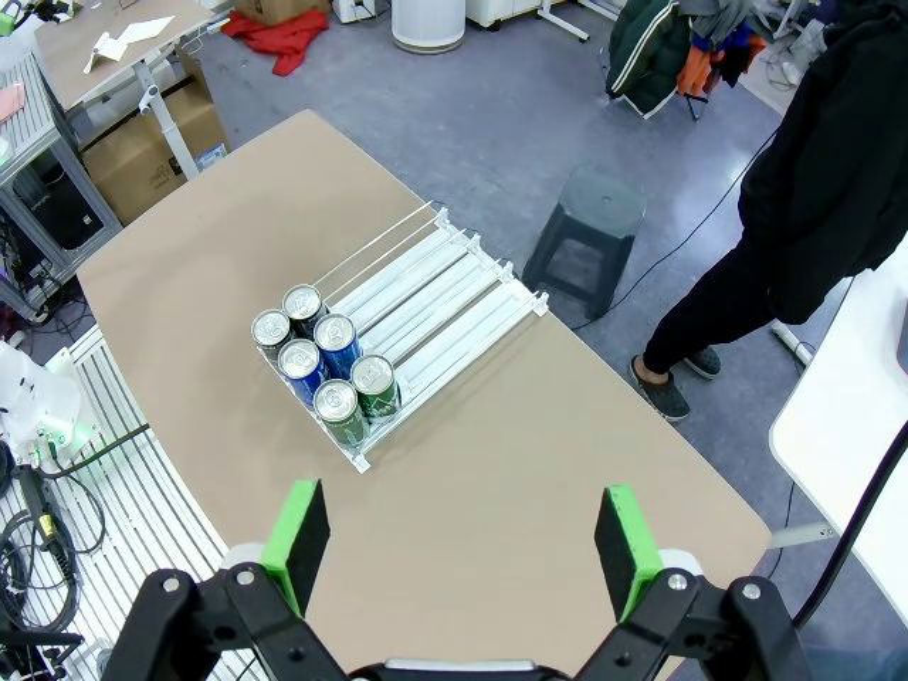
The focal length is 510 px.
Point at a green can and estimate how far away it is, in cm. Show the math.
Position in the image: (373, 382)
Endpoints: (358, 391), (395, 380)
Size in pixels = sqrt((395 - 358)^2 + (391 - 380)^2) = 39 px
Physical size: about 4.5 cm
Distance from the camera = focal length * physical size / size in pixels = 510 * 4.5 / 39 = 58.8 cm
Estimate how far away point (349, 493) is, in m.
0.673
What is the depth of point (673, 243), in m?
1.982
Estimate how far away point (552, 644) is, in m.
0.595
